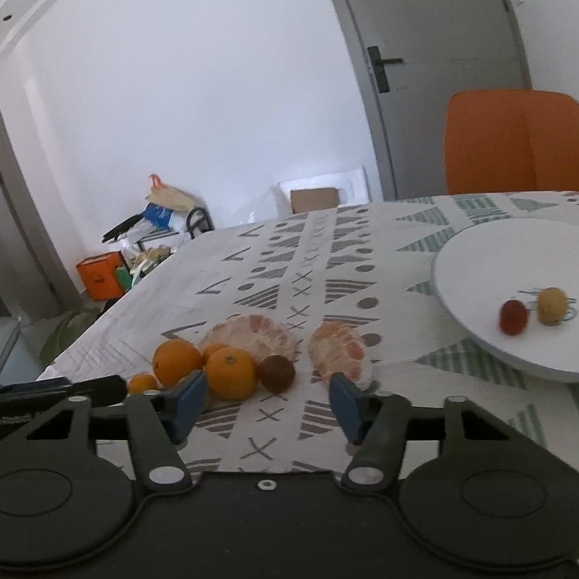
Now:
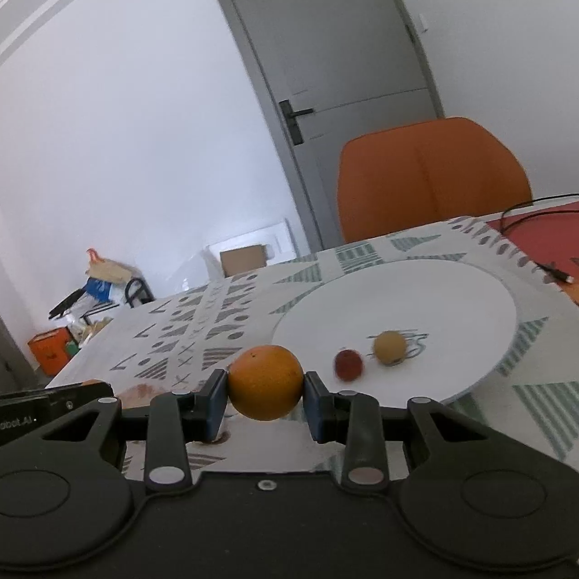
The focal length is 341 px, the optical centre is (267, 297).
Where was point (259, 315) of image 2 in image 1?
[385, 250]
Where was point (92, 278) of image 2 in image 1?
[152, 204]
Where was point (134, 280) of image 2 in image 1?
[197, 209]
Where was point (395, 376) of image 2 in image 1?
[555, 337]
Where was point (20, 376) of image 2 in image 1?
[65, 298]
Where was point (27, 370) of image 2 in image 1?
[73, 292]
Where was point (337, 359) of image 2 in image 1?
[503, 309]
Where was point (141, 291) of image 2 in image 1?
[203, 222]
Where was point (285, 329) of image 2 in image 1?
[443, 267]
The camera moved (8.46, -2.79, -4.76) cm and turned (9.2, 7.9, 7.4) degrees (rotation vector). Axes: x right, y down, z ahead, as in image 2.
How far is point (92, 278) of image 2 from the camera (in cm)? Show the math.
Same point in image 1: (152, 204)
Lens distortion: too large to triangulate
Depth ≈ 186.4 cm
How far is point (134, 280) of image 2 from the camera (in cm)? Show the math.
Same point in image 1: (197, 209)
Lens distortion: too large to triangulate
Depth ≈ 189.8 cm
